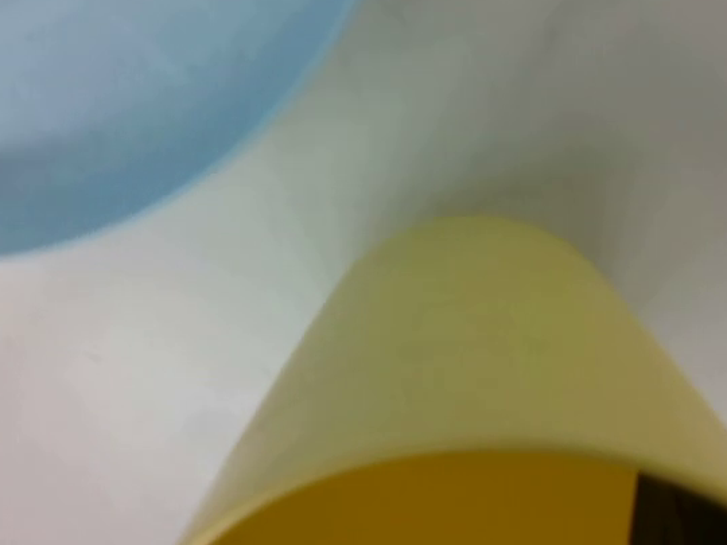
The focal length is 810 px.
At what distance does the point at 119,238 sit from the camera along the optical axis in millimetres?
199

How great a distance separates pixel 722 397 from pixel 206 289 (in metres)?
0.127

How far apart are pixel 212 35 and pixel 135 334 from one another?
8.0 centimetres

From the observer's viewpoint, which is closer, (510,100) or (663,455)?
(663,455)

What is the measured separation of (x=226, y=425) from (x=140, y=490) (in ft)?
0.117

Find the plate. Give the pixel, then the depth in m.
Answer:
(121, 59), 0.177 m

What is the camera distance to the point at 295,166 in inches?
7.23

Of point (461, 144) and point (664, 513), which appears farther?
point (461, 144)

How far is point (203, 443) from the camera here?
22.2cm

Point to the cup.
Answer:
(471, 355)

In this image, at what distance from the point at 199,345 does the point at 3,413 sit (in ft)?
0.206

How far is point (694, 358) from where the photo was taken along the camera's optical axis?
0.628ft

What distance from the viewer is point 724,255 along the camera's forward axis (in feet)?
0.588

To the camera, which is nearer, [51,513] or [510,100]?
[510,100]

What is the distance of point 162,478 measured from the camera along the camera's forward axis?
22.9 cm

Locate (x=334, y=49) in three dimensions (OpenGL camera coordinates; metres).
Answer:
(-0.006, 0.047, -0.172)

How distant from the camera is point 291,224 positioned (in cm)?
19.0

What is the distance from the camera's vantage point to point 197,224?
0.635 feet

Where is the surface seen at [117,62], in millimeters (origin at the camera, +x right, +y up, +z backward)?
(-53, 45, -177)
